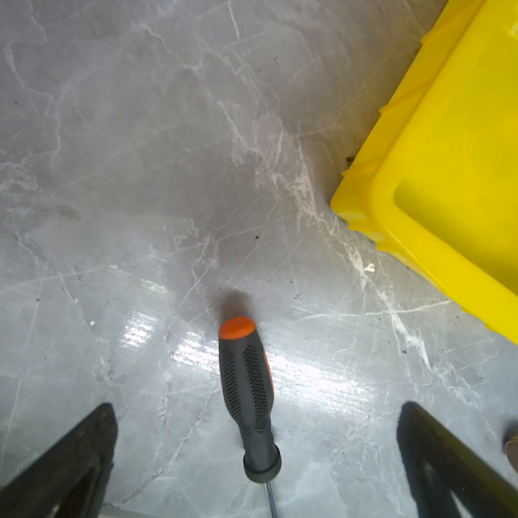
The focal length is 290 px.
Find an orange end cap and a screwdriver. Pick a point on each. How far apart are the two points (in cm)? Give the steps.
Orange end cap: pixel (239, 326), depth: about 16.8 cm
Screwdriver: pixel (242, 358), depth: about 16.4 cm
Gap in the image plane: about 1.6 cm
Depth gap = 16.8 - 16.4 = 0.4 cm
Straight-line distance = sqrt(gap in the image plane^2 + depth gap^2) = sqrt(1.6^2 + 0.4^2) = 1.6 cm
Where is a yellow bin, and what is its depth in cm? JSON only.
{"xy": [513, 180], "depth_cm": 19.5}
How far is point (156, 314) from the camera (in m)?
0.184
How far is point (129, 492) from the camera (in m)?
0.195
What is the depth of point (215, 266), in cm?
18.5
